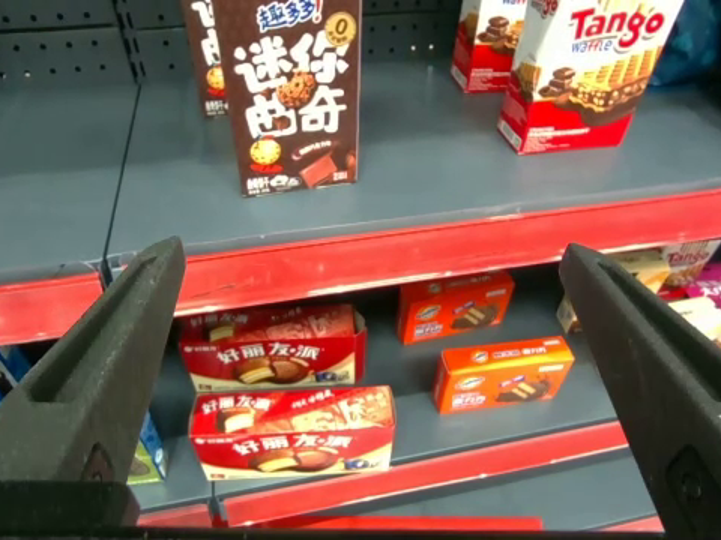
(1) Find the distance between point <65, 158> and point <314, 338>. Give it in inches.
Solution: 13.1
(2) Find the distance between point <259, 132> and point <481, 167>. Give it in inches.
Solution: 7.1
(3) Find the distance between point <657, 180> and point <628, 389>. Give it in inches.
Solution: 14.2
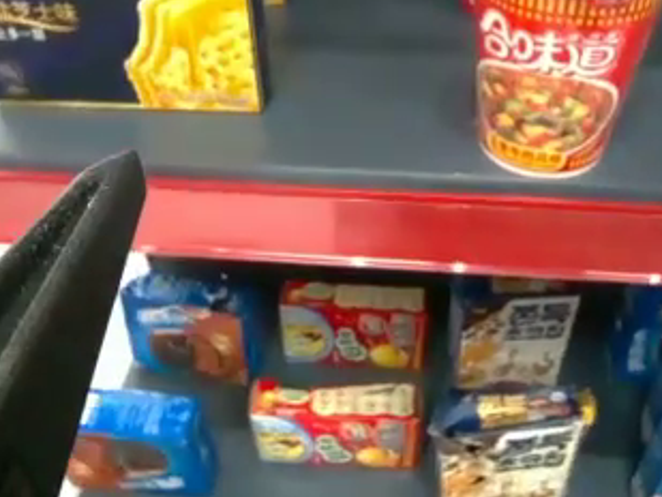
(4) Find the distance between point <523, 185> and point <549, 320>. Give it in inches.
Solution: 12.3
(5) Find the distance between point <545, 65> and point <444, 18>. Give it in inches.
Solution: 7.3
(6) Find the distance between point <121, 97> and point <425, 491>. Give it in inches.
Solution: 16.9
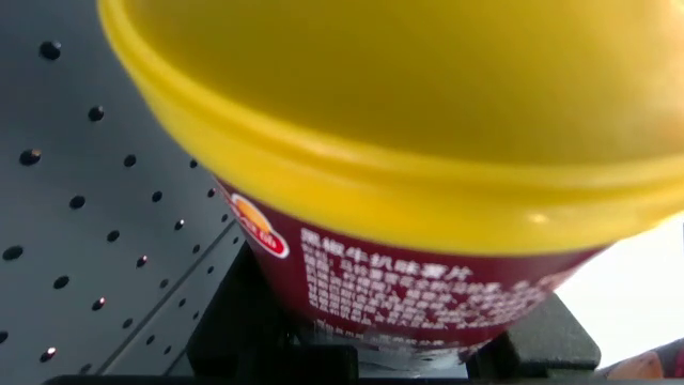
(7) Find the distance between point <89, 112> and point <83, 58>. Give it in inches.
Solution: 0.8
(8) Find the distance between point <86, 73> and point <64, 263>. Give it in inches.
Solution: 3.0
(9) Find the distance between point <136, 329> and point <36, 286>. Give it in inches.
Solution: 2.4
